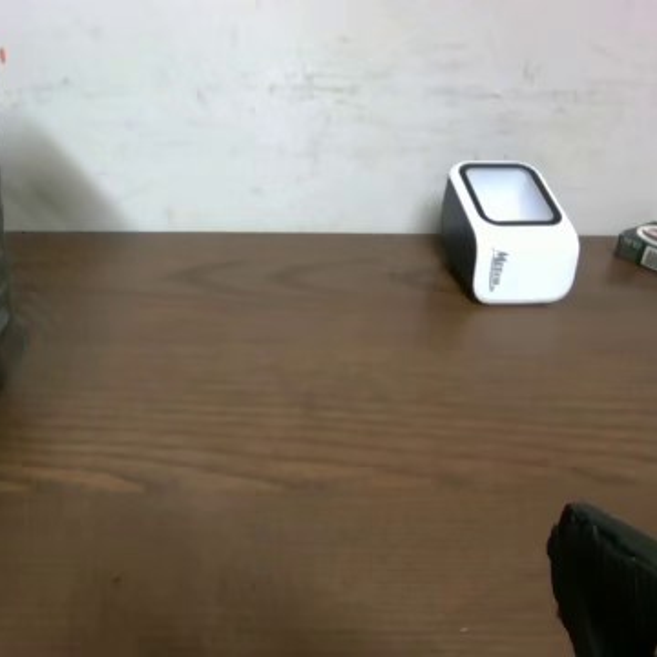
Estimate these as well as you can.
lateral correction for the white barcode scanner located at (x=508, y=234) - right
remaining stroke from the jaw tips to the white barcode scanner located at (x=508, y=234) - 39 cm
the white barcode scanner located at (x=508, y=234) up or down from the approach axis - down
